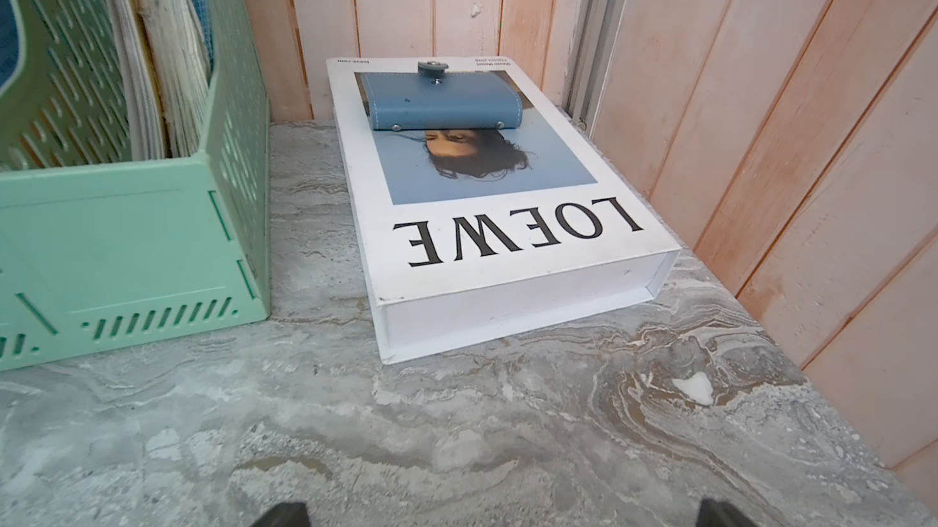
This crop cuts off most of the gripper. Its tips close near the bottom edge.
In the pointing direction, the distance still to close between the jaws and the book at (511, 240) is 6 inches.
